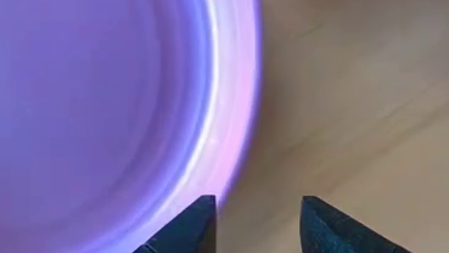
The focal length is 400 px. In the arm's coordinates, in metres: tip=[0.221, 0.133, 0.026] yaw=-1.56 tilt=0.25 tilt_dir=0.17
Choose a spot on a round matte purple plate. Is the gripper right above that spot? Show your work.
Round matte purple plate: at (48, 40)
Where the gripper would land: (259, 186)
Offset right in the picture ≈ -0.074 m
Offset up in the picture ≈ 0.053 m
Picture right, in the arm's axes = (cos(yaw), sin(yaw)) = (cos(-1.56), sin(-1.56)) = (0.011, -1.000)
Picture up, in the arm's axes = (-sin(yaw), cos(yaw)) = (1.000, 0.011)
Move = offset right × picture right + offset up × picture up = -0.074 × (0.011, -1.000) + 0.053 × (1.000, 0.011) = (0.052, 0.075) m
Goal = tip + move = (0.221, 0.133) + (0.052, 0.075) = (0.273, 0.208) m
Distance to move = √(0.052² + 0.075²) = 0.091 m
Lined up (within 0.02 m)? 0.091 ≥ 0.02, so no
